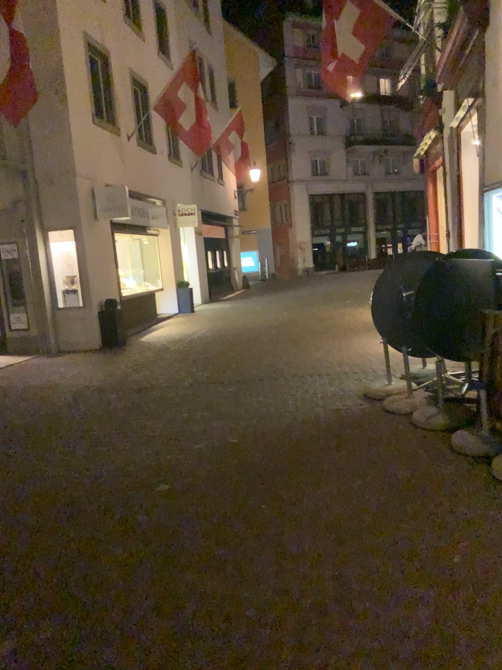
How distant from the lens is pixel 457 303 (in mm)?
4500

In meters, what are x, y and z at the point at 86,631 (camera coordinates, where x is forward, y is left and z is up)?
(2.38, 0.70, -1.29)

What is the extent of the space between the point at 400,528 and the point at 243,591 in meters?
0.86

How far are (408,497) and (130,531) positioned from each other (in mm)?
1579

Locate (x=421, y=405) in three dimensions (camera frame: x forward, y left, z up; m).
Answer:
(4.57, -1.40, -0.64)

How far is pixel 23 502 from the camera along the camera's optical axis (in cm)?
380

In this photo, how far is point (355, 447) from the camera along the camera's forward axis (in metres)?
3.96

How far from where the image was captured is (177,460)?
4.21 meters

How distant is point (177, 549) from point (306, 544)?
2.20 ft

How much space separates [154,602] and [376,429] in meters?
2.30

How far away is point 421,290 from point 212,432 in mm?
2167

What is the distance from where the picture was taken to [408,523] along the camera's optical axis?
283 centimetres

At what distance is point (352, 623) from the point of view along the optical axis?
2172 millimetres

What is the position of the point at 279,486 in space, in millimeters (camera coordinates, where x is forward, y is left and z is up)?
(3477, -187, -992)

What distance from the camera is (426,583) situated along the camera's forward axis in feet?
7.67

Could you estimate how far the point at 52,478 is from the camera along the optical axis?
4.15 meters

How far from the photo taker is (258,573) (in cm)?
258
